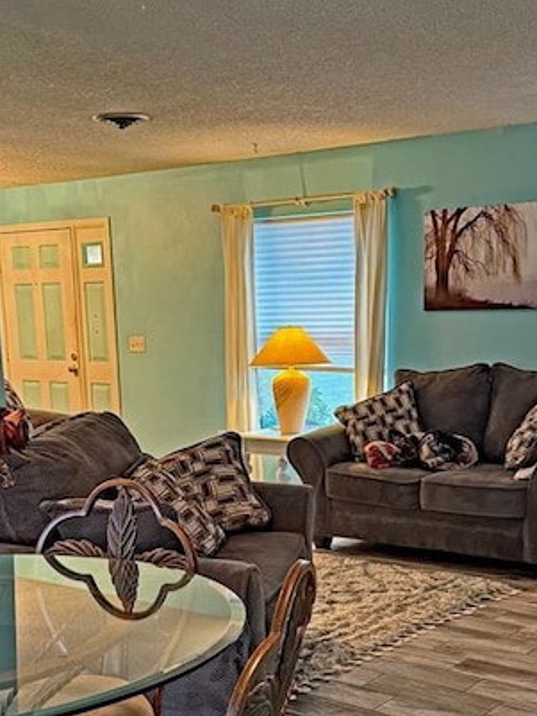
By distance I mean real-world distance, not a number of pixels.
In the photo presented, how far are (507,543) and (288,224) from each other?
325cm

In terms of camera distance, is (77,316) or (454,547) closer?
(454,547)

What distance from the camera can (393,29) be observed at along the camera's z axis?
412 cm

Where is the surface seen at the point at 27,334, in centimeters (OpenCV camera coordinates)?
(-211, -18, 921)

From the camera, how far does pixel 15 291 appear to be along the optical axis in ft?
30.4

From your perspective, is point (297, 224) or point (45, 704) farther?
point (297, 224)

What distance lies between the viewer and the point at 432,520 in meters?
5.46

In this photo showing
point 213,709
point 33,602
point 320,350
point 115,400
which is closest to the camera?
point 33,602

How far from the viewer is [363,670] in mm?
3840

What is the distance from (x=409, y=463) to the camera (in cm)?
588

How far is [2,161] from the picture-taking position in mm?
7502

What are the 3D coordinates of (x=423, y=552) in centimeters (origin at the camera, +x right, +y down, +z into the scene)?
(88, 110, 572)

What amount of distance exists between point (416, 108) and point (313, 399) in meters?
2.43

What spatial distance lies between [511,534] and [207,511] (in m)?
1.95

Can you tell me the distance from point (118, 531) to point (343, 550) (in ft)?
11.7

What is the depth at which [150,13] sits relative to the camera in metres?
3.88

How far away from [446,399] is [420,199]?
1.44 m

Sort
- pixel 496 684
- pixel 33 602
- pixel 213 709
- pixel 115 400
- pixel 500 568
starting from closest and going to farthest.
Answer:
pixel 33 602, pixel 213 709, pixel 496 684, pixel 500 568, pixel 115 400

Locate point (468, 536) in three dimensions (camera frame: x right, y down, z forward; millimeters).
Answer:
(1059, 942, 5324)

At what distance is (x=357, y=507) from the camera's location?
5.75m

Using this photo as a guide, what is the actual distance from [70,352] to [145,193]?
1517 millimetres

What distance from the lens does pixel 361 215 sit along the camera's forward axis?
7.02m

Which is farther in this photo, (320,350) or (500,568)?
(320,350)
